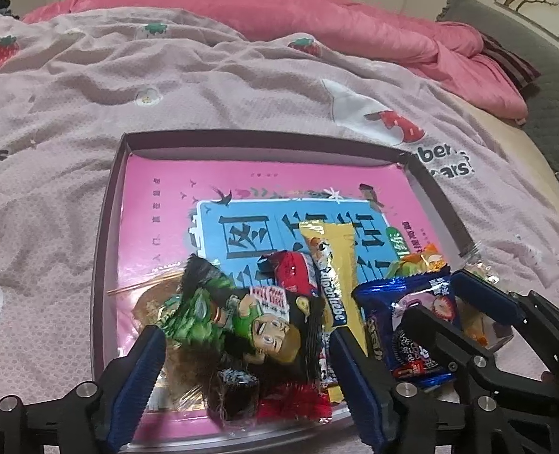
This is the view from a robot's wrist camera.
The range from the camera to the green pea packet near (241,323) is 11.4 centimetres.
The camera depth at the tray near (103,261) is 14.6 centimetres.
For the point at (167,284) versus the point at (212,209), closer to the camera is the point at (167,284).
The distance from the camera to the point at (455,72) minus the distance to the point at (396,110) comes out to 37.7 centimetres.
When the point at (379,232) and the point at (396,178) are compared by camera distance, the farther is the point at (396,178).
Along the camera's viewing axis, the point at (472,322) is 17.7 centimetres out.
